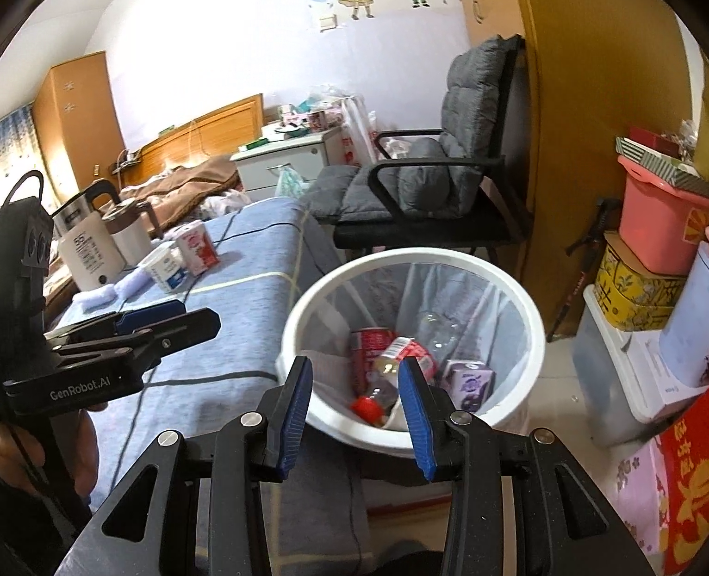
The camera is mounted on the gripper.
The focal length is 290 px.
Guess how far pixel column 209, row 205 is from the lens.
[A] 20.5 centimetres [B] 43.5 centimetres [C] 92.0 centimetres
C

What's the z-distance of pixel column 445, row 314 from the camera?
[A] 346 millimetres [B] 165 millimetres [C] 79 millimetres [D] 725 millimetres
A

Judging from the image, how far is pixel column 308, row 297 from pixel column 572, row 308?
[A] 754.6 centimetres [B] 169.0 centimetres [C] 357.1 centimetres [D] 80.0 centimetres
D

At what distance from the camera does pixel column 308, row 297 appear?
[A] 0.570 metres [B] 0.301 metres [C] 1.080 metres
B

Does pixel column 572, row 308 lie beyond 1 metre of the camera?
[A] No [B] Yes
A

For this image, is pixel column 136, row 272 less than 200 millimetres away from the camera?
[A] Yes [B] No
B

